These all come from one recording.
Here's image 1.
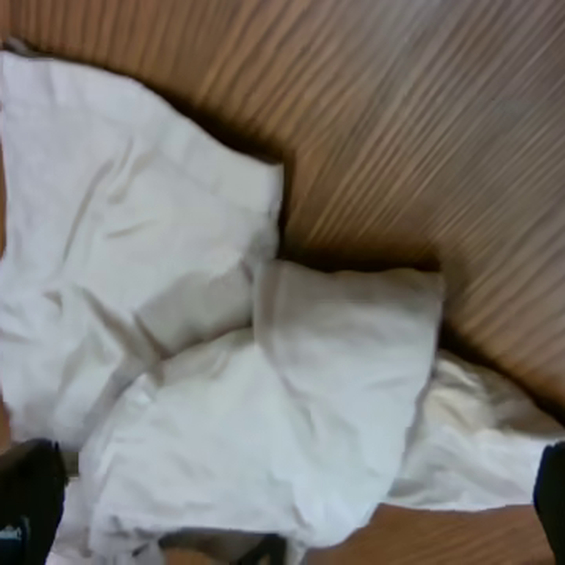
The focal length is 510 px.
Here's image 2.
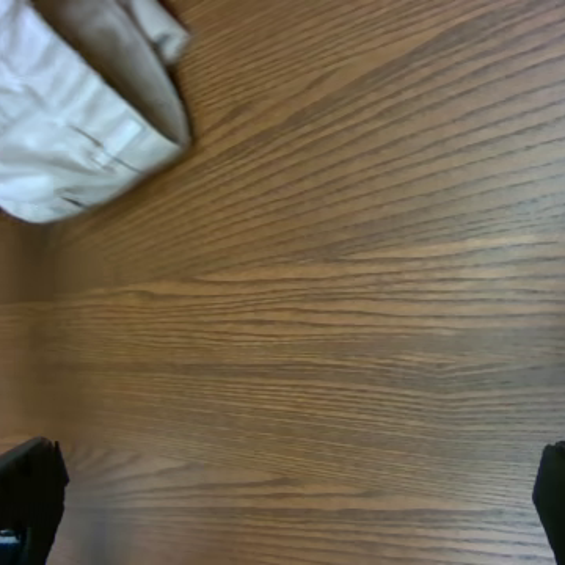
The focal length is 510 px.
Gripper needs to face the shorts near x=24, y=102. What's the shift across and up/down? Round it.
It needs 19 centimetres to the left and 4 centimetres up.
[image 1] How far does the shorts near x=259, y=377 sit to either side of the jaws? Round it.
2 centimetres to the left, more or less.
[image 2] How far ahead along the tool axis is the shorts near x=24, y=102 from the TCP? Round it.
Approx. 29 centimetres.
